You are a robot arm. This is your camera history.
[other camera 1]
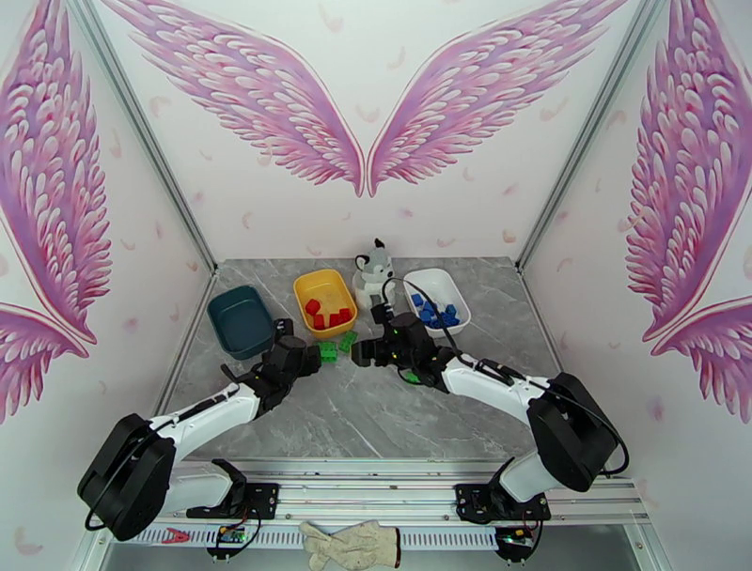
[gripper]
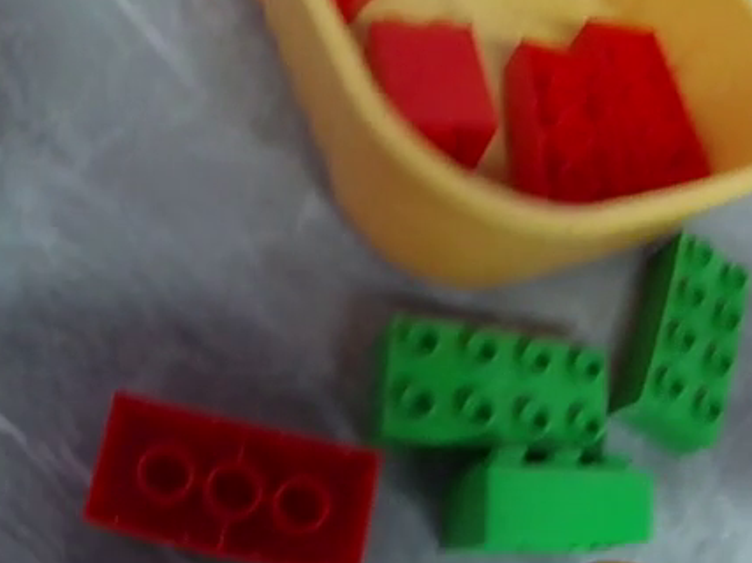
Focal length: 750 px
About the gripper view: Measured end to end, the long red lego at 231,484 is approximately 2.5 inches.
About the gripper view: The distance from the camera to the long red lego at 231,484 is 6.5 inches.
